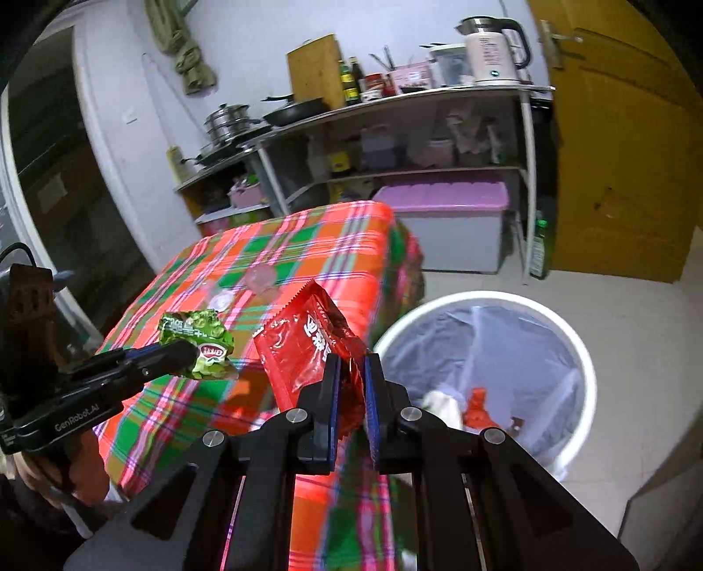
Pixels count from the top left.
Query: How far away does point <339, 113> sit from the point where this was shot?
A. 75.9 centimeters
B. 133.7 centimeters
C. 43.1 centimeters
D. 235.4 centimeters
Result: A
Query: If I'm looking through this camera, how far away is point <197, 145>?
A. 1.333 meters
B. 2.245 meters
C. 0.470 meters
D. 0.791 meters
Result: A
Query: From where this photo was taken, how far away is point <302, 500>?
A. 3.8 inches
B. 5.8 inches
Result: B
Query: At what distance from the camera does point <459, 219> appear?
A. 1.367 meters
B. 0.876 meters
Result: B
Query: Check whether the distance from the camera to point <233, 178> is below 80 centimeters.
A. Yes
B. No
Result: B
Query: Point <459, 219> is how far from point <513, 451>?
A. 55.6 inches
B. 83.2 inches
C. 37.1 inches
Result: C
